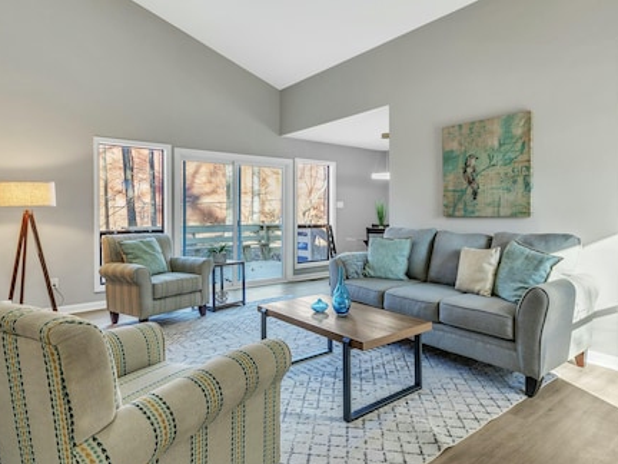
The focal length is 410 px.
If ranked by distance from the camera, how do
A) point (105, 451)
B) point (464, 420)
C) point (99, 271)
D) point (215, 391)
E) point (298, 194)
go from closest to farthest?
point (105, 451), point (215, 391), point (464, 420), point (99, 271), point (298, 194)

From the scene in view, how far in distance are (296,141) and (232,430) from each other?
5784 millimetres

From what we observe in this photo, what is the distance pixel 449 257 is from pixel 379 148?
4418 mm

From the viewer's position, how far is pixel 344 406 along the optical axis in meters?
2.33

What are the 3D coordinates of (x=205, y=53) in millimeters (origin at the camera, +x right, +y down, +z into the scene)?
(-1426, -2506, 5870)

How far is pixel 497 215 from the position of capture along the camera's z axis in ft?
11.9

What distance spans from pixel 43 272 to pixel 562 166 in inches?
203

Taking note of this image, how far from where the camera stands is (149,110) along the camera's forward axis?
17.9ft

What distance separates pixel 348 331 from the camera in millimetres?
2444

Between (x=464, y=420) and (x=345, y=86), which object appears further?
(x=345, y=86)

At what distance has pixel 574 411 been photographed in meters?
2.32

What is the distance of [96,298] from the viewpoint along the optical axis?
5.25 m

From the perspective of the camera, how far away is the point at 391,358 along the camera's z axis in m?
3.28

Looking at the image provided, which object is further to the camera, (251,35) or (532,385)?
(251,35)

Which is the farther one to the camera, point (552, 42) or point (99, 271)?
point (99, 271)

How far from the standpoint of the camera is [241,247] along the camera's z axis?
644cm

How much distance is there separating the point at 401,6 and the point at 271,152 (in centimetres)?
320

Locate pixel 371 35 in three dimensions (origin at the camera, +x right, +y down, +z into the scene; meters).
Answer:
(0.73, -2.27, 4.61)

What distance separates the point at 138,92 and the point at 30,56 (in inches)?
42.4

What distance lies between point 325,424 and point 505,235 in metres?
2.17

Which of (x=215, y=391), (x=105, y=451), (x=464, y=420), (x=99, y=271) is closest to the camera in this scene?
(x=105, y=451)

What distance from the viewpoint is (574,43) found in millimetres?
3012

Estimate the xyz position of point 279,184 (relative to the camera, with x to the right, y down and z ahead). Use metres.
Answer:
(-0.45, -0.79, 6.78)
